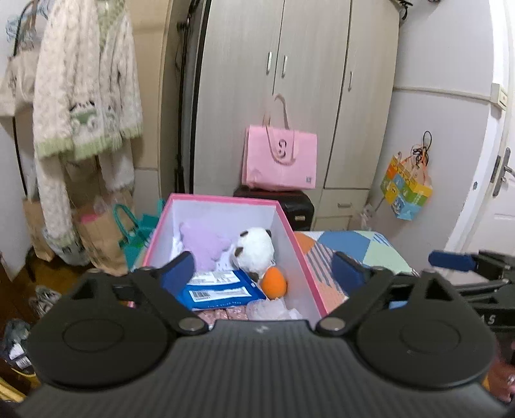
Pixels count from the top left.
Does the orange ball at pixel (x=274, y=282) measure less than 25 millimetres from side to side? No.
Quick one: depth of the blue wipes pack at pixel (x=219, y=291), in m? About 0.325 metres.
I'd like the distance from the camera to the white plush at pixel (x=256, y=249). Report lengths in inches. About 15.9 inches.
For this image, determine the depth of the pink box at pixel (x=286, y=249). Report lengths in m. About 0.389 metres.
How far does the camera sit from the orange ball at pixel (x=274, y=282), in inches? About 13.3 inches.
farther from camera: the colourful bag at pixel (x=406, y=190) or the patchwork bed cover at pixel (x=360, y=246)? The colourful bag.
